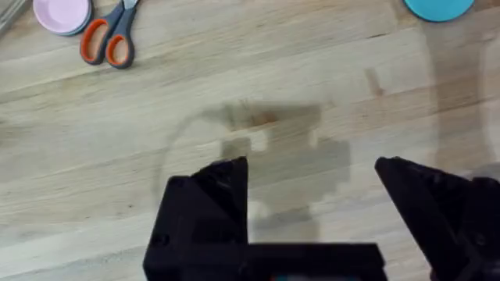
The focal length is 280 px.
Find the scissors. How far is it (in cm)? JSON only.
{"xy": [117, 22], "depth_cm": 42.2}
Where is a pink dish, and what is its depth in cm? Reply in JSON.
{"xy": [61, 15], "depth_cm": 42.2}
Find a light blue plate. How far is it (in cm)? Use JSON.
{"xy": [450, 12], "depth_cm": 42.1}
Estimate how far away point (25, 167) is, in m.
0.44
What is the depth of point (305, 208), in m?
0.43
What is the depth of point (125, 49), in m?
0.43
